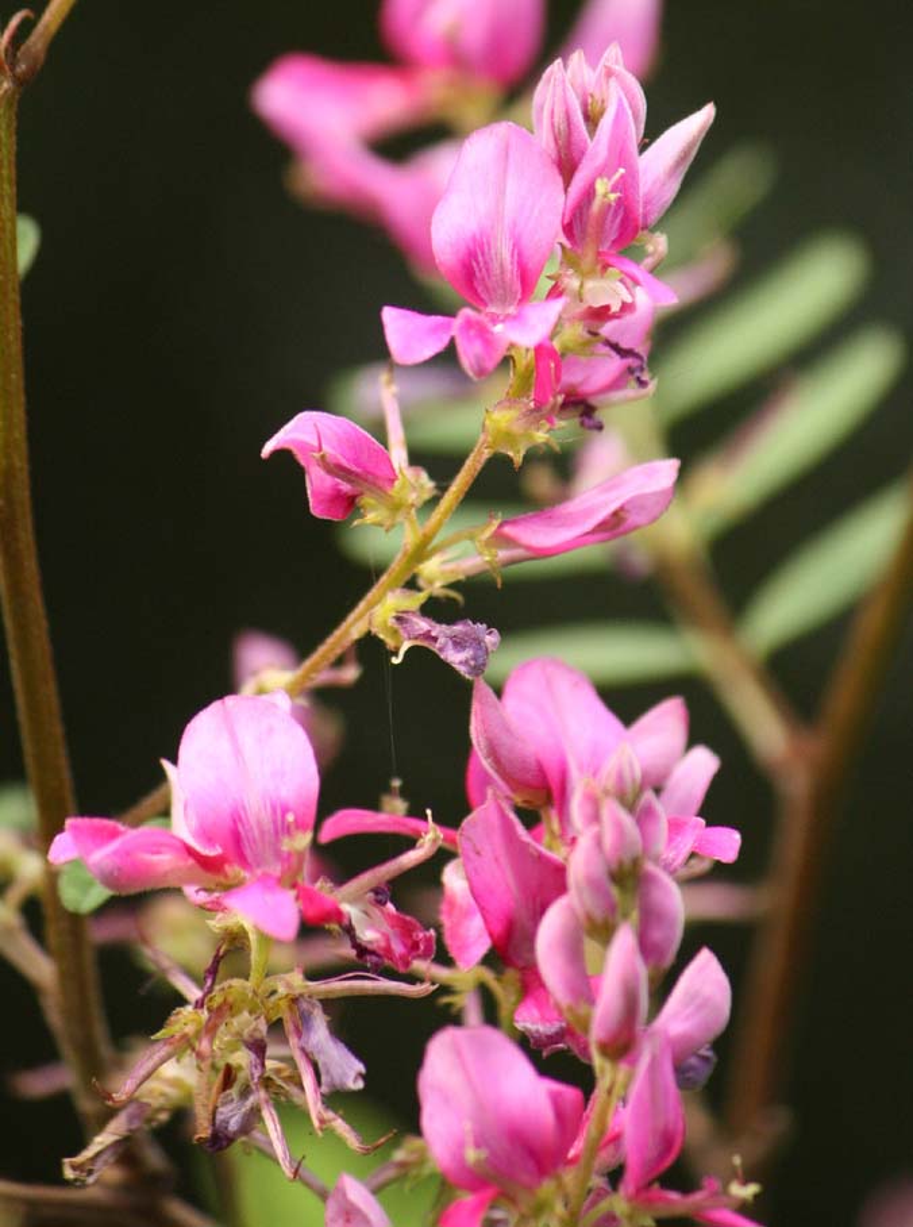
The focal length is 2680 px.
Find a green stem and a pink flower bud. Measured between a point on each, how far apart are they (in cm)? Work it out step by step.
Green stem: pixel (393, 573), depth ≈ 12.7 cm
Pink flower bud: pixel (565, 962), depth ≈ 11.9 cm
Gap across the image ≈ 1.9 cm
Depth gap = 12.7 − 11.9 = 0.8 cm
Total distance = √(gap across the image² + depth gap²) = √(1.9² + 0.8²) = 2.1 cm
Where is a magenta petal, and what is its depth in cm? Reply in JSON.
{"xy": [499, 218], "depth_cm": 12.6}
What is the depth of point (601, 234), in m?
0.127
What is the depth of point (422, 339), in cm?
12.4
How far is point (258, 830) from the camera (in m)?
0.125
